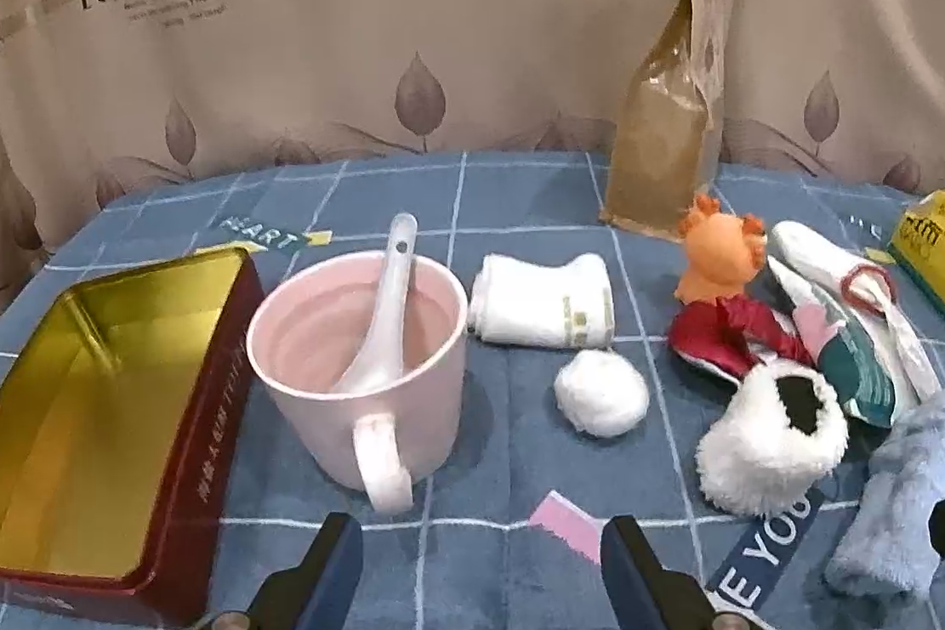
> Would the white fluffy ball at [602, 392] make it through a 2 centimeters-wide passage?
no
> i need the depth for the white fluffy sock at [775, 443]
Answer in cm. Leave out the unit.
19.8
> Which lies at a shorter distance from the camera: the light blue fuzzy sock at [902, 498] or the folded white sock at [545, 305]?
light blue fuzzy sock
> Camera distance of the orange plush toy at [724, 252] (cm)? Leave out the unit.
27.9
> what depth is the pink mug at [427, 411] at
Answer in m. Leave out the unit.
0.208
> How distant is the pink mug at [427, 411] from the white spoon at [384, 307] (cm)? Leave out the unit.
6.4
